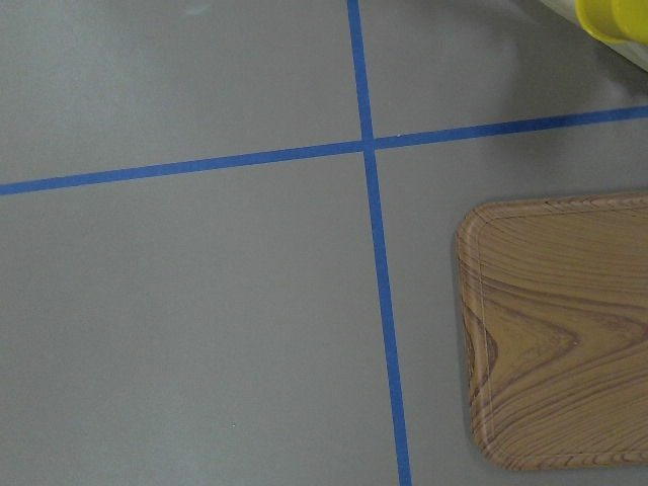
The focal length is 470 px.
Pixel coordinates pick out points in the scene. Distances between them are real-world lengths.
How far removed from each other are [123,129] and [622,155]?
435mm

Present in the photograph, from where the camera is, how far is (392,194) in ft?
1.334

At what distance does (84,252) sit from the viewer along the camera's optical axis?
42.7 centimetres

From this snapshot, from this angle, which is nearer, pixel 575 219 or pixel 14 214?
pixel 575 219

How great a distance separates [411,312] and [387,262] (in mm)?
47

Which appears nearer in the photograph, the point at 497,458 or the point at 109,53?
the point at 497,458

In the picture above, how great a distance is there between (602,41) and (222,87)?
325 millimetres

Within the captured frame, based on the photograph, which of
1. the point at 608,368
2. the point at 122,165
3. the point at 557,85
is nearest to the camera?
the point at 608,368

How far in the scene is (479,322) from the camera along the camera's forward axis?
0.383 metres

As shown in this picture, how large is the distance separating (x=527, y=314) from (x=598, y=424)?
4.06 inches

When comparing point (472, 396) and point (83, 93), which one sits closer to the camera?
point (472, 396)

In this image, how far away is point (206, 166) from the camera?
0.420m

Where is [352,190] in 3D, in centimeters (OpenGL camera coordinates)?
(2.5, 4.7, -41.0)

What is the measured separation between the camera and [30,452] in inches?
16.77

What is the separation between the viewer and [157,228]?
1.386 feet

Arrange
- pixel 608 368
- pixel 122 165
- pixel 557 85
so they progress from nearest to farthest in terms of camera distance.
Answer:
1. pixel 608 368
2. pixel 557 85
3. pixel 122 165

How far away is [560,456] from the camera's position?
374 millimetres

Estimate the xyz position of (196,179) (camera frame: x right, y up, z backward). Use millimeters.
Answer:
(-114, 58, -421)

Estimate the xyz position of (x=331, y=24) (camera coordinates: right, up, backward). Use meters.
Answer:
(0.007, 0.195, -0.416)

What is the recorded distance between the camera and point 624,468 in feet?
1.258

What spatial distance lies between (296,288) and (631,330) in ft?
0.896

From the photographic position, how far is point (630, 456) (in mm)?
369

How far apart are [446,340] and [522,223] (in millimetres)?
116
